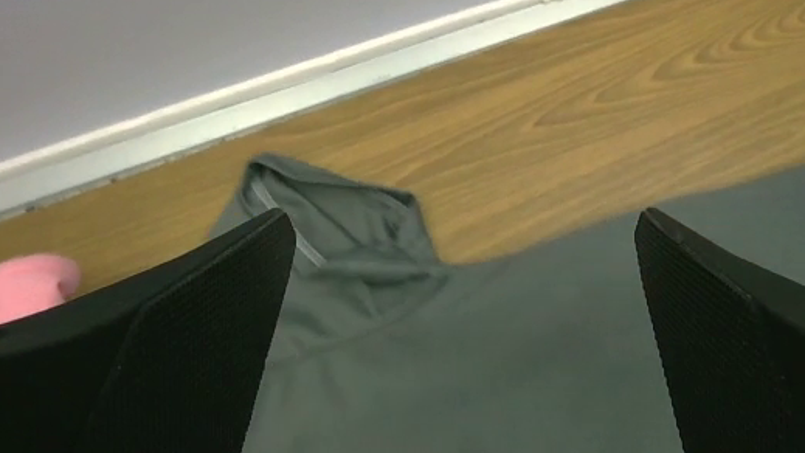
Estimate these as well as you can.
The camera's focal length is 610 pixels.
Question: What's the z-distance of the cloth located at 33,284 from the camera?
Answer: Approx. 27.2 cm

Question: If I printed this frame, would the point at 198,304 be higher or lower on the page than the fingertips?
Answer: Lower

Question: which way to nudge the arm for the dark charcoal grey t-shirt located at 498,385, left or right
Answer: Right

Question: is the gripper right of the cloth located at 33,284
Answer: Yes

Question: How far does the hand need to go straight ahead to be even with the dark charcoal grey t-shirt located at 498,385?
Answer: Approx. 3.2 cm

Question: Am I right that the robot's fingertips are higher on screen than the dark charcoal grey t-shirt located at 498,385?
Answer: Yes

